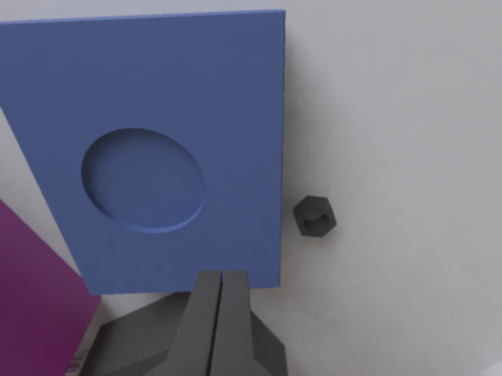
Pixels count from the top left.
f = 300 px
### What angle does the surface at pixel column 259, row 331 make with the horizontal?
90°

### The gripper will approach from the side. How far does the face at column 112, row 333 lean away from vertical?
0°

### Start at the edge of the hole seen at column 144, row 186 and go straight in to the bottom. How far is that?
0.3 cm

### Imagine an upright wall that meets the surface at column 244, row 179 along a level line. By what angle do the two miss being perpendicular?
0°

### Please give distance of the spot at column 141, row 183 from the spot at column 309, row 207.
7.8 cm

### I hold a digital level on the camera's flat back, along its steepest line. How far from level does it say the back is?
31°

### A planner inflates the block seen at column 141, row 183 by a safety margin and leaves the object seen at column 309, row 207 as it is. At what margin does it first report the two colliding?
0.9 cm

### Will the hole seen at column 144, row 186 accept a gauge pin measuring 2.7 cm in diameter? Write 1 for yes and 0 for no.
1

